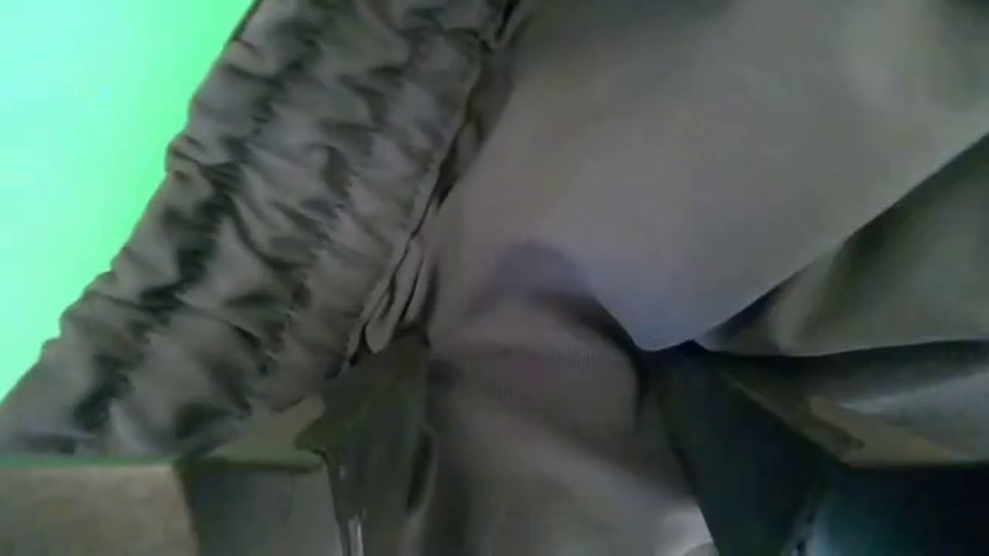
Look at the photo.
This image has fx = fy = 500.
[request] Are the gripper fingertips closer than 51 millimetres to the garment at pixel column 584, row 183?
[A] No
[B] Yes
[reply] B
